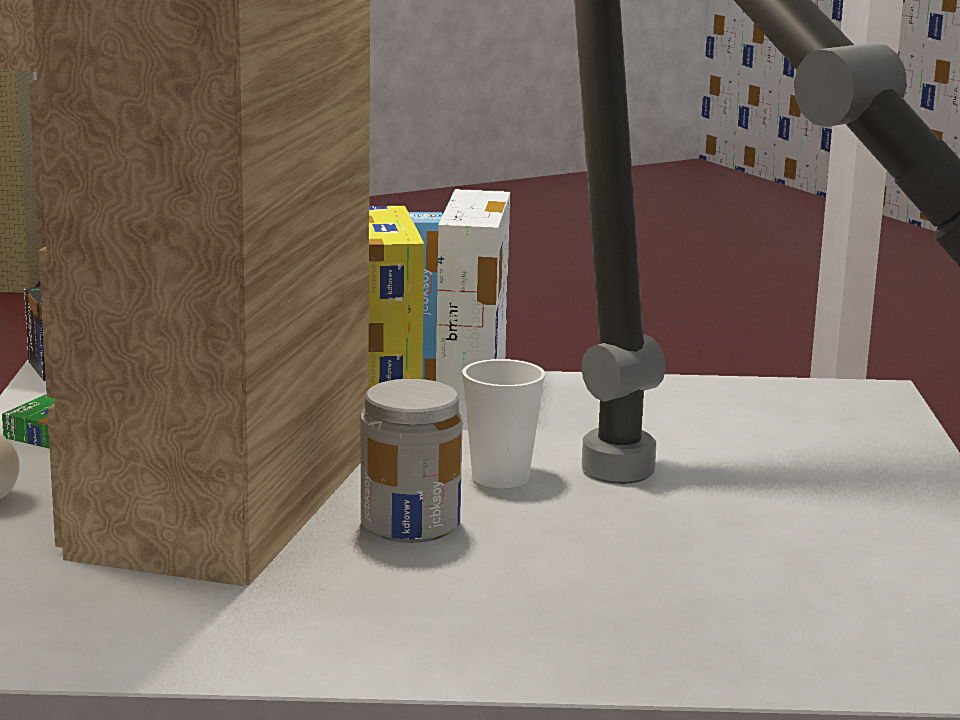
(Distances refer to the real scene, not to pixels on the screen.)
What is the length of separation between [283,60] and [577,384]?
2.159 ft

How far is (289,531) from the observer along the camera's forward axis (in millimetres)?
1545

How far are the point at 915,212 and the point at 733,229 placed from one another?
567 millimetres

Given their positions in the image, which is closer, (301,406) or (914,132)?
(914,132)

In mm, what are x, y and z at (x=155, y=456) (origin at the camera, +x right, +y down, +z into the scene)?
(-262, 78, 1447)

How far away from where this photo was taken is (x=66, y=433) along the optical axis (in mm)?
1462

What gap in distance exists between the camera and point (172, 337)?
1.410m

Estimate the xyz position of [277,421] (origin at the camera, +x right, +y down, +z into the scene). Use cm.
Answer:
(-16.8, 5.1, 148.7)

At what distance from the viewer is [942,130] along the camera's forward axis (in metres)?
5.197

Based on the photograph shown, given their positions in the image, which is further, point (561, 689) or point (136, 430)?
point (136, 430)

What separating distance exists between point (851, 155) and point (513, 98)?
115.34 inches

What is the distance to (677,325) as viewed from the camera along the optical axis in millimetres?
4332

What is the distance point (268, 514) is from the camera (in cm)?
148.9

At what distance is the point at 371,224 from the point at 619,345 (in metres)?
0.288

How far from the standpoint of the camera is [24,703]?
4.245 ft

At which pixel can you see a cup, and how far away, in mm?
(502, 419), 1642 mm

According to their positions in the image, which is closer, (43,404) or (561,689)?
(561,689)

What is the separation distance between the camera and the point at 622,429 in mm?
1685

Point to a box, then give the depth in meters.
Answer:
(471,284), 1.767 meters
